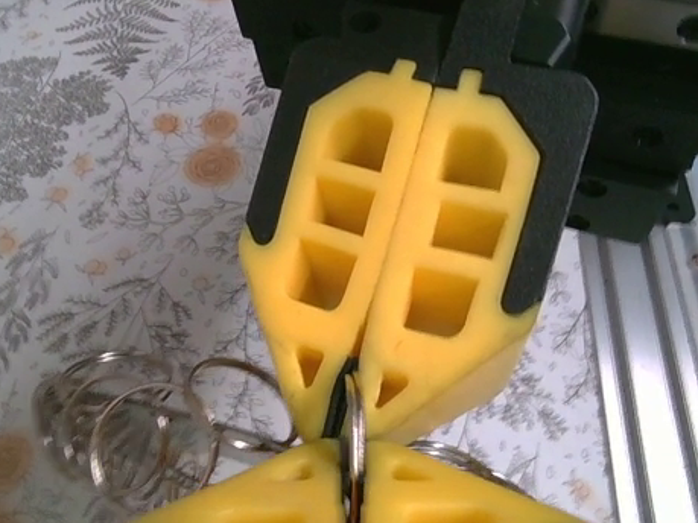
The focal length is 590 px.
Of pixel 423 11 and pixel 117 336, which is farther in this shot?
pixel 117 336

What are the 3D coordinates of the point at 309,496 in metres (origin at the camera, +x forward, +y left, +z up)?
(0.072, 0.005, -0.029)

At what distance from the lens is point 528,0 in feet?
0.329

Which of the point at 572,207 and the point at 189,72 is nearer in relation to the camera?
the point at 572,207

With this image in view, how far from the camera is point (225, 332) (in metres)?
0.347

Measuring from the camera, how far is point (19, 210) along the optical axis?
0.387 m

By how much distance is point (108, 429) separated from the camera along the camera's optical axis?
31.2 cm

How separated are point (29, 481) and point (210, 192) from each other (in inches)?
7.98

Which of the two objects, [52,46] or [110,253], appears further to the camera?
[52,46]

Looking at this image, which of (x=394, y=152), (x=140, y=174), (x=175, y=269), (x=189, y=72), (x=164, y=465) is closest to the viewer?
(x=394, y=152)

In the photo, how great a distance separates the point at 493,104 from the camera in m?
0.096

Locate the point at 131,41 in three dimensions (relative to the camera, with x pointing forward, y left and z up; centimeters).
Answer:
(48.6, 18.1, 18.3)

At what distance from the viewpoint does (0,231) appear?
0.377m

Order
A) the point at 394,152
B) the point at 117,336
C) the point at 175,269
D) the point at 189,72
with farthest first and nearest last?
the point at 189,72 → the point at 175,269 → the point at 117,336 → the point at 394,152

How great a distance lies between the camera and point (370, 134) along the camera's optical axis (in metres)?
0.105

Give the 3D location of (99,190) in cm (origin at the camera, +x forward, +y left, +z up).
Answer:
(39.9, 17.0, 4.8)

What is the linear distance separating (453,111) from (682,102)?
0.174ft

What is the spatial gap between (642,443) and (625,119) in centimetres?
26.2

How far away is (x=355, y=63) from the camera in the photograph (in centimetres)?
10.3

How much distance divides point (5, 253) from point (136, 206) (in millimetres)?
85

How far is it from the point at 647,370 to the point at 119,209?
0.346 m

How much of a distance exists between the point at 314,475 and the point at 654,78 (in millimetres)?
102

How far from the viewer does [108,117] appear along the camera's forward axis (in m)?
0.437
